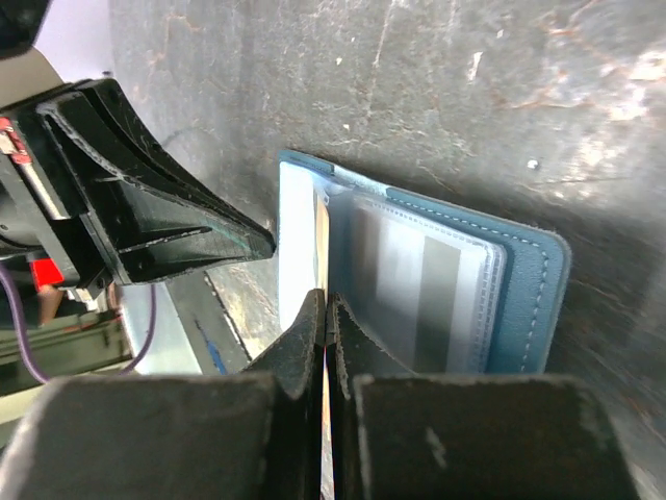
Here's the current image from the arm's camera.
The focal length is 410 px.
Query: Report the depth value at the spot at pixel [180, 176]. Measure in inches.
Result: Approx. 8.5 inches
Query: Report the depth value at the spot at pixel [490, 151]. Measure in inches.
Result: Approx. 4.5 inches
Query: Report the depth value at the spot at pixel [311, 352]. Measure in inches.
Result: Approx. 3.6 inches
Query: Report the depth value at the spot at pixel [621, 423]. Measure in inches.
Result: Approx. 3.9 inches
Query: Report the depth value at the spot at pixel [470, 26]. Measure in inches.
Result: Approx. 4.5 inches
